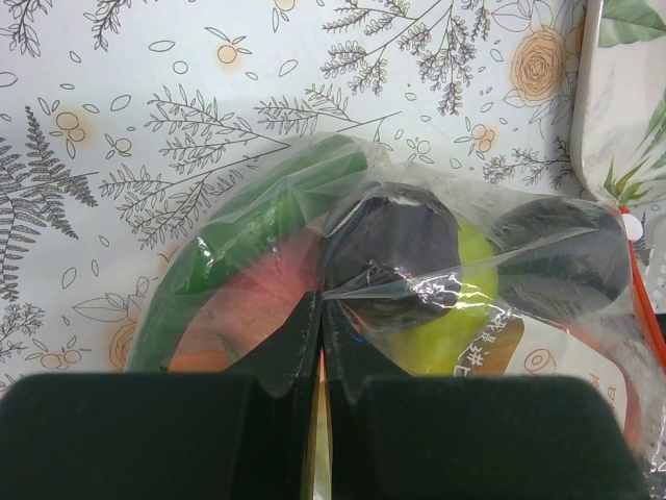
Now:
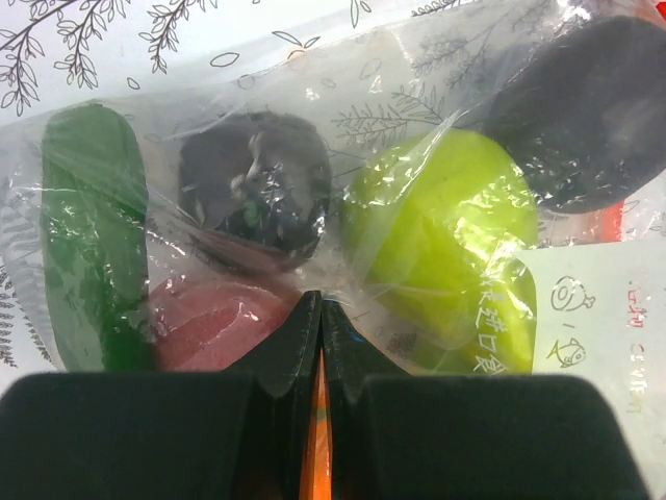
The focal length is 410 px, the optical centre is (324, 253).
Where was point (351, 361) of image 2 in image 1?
on the gripper
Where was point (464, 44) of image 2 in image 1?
[364, 55]
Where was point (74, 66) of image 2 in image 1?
[16, 34]
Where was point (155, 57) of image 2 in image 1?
[98, 37]
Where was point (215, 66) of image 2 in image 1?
[153, 50]
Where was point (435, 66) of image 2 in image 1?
[341, 70]
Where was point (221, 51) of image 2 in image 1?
[158, 38]
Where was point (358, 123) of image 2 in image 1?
[277, 112]
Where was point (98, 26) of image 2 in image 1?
[43, 1]
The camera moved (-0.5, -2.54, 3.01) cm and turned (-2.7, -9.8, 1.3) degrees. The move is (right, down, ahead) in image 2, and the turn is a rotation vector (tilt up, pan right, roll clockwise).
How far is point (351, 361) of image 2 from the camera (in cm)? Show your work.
Same point in image 1: it moves with the camera, so can't triangulate
Depth ≈ 8.5 cm
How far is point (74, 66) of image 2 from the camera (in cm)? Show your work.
Same point in image 1: (16, 34)
Lens distortion: small
With the camera's turn undone = (16, 34) rotated by (2.7, 9.8, -1.3) degrees = (104, 39)
Shift in x = 104 − 74 = 30 px
Pixels from centre = 104 − 324 = -220 px
Depth = (focal length × move right − pixels from centre × move ahead) / shift = (410 × (-0.5) − (-220) × 3.01) / 30 = (-205 − (-662.2)) / 30 = 457.2 / 30 = 15.2 cm
